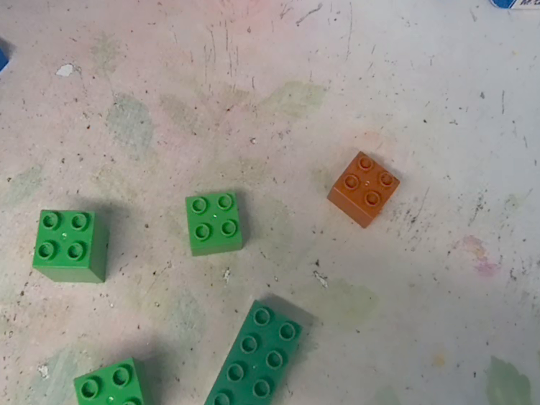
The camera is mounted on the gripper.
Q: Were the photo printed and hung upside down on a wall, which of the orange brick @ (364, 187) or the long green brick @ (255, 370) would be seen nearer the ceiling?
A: the long green brick
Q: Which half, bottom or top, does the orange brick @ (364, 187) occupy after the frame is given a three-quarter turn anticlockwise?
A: bottom
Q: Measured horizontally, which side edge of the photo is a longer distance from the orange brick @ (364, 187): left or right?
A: left
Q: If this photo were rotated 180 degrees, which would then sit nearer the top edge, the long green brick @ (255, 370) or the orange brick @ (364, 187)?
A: the long green brick
